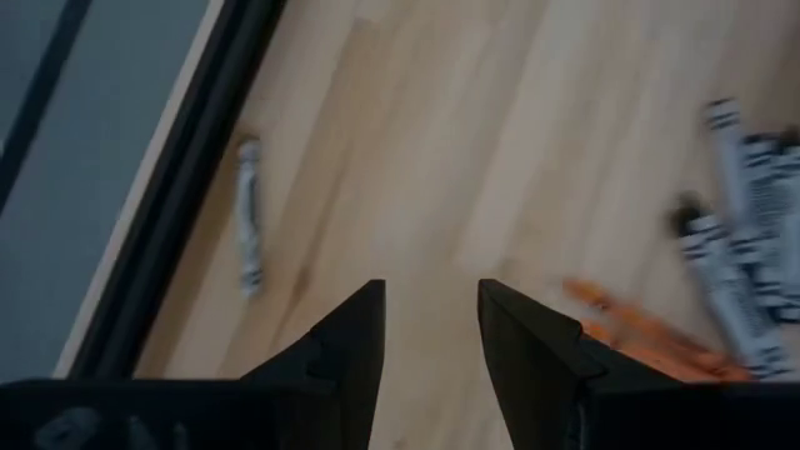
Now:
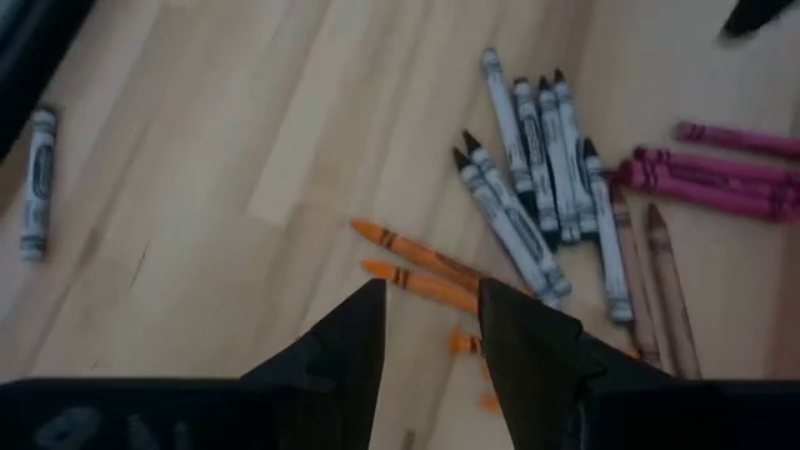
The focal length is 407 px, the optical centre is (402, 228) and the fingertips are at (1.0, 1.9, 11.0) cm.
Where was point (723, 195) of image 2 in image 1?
out of view
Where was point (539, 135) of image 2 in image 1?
[773, 203]
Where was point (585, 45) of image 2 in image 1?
out of view
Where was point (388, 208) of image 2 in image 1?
[597, 270]
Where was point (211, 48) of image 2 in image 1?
[410, 72]
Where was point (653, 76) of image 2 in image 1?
out of view
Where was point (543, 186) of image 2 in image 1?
[771, 260]
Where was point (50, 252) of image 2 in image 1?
[266, 288]
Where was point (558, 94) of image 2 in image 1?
[798, 159]
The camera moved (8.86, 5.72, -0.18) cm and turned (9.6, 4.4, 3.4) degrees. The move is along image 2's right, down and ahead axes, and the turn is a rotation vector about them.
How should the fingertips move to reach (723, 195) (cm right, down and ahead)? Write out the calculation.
Same point in image 1: out of view, so can't triangulate
Estimated depth ≈ 19.0 cm
Right of the camera ≈ 15.2 cm
Down from the camera ≈ -1.6 cm
Offset = (right, down, depth) - fingertips = (15.2, -1.6, 19.0) - (1.0, 1.9, 11.0) = (14.2, -3.5, 8.0) cm
Is that point where the fingertips would close? no
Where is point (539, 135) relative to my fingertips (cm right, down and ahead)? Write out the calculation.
Same point in image 1: (773, 203)
Lens distortion: small
Corrected for the turn = (773, 203) rotated by (-9.6, -4.4, -3.4) degrees = (719, 251)
Disparity in x = 719 - 539 = 180 px
Pixels from centre = 719 - 402 = 317 px
Depth = (focal length · move right - pixels from centre · move ahead) / disparity = (407 · 8.86 - 317 · (-0.18)) / 180 = (3606.02 - (-57.06)) / 180 = 3663.08 / 180 = 20.4 cm
Right of the camera = (x - centre x) · depth / focal length = (539 - 402) · 20.4 / 407 = 6.9 cm
Down from the camera = (y - centre y) · depth / focal length = (135 - 228) · 20.4 / 407 = -4.7 cm
Offset = (right, down, depth) - fingertips = (6.9, -4.7, 20.4) - (1.0, 1.9, 11.0) = (5.9, -6.6, 9.4) cm
Is that point where the fingertips would close? no
